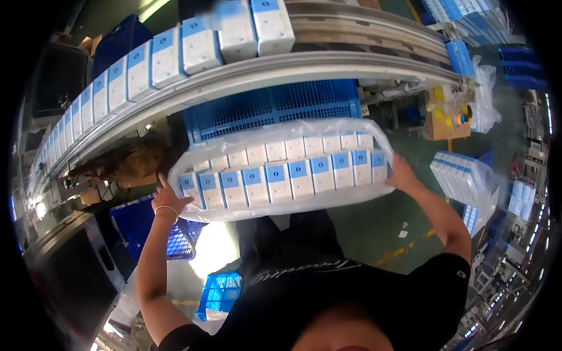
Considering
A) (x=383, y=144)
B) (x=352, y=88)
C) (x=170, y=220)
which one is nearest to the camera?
(x=170, y=220)

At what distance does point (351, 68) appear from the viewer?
355 millimetres

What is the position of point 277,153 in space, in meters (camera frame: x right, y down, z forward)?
(-0.031, -0.079, 0.588)

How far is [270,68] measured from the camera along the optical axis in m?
0.333

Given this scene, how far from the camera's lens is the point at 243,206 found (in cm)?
51.6

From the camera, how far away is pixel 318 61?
33.5cm

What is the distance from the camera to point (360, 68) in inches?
14.00

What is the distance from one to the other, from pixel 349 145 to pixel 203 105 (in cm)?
61.6

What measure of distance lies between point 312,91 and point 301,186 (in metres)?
0.444

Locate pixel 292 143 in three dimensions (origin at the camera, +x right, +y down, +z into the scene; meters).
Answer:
(0.016, -0.111, 0.588)

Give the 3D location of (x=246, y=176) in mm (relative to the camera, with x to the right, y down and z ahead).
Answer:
(-116, -2, 504)

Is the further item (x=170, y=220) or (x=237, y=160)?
(x=237, y=160)

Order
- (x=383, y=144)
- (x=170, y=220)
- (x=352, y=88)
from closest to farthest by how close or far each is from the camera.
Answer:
(x=170, y=220) < (x=383, y=144) < (x=352, y=88)

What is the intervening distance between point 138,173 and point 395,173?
1.185m

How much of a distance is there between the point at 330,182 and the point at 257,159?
0.246m

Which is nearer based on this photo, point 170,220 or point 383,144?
point 170,220

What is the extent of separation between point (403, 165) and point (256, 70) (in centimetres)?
48.5

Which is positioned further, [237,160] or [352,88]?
[352,88]

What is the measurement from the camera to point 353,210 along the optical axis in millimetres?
1629

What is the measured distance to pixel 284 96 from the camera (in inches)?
28.20

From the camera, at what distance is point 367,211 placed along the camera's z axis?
161.7 cm

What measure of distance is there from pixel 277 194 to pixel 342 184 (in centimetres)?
20.3

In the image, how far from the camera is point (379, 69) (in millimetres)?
361
